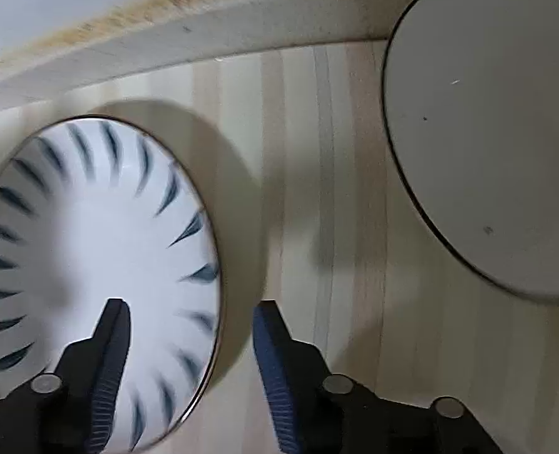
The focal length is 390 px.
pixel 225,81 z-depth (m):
0.189
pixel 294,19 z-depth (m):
0.164
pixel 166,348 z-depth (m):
0.180
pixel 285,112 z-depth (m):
0.181
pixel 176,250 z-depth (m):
0.181
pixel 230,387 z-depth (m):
0.174
